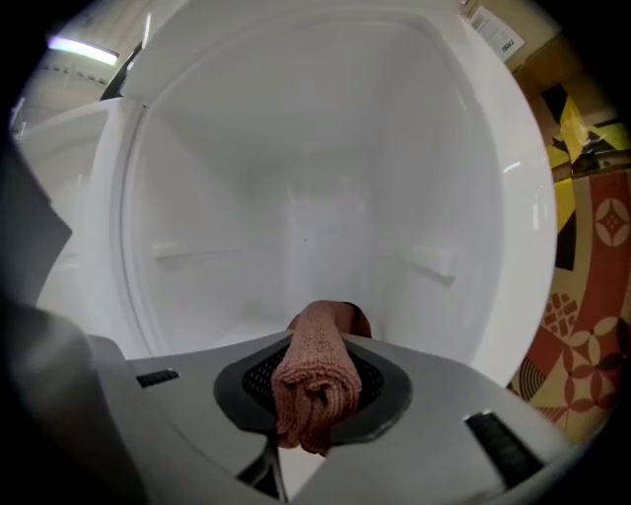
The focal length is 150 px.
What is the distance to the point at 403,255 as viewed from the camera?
0.593 feet

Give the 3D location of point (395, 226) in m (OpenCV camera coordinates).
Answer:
(0.102, -0.034, 0.177)

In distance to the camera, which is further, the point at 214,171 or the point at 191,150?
the point at 214,171

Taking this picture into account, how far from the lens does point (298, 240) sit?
0.21 m

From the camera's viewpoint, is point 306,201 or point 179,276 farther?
point 306,201

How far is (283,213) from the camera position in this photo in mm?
211

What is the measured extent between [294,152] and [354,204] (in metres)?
0.12

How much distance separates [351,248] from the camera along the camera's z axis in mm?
196

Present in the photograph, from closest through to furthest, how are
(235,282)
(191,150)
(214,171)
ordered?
(191,150) → (214,171) → (235,282)

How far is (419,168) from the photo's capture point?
15.2cm

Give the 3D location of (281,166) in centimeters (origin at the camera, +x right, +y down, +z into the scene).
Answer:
(-5.3, -12.9, 20.2)

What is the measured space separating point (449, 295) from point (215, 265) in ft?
1.09

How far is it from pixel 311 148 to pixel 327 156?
0.03 m

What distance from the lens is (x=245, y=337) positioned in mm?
186

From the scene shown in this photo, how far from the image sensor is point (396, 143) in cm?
15.1

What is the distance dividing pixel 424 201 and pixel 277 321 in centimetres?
27.7

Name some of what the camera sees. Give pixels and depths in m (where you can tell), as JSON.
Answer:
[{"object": "water dispenser cabinet", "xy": [297, 198]}, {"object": "rolled brown cloth", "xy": [317, 360], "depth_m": 0.056}]

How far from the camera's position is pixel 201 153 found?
13.6 cm
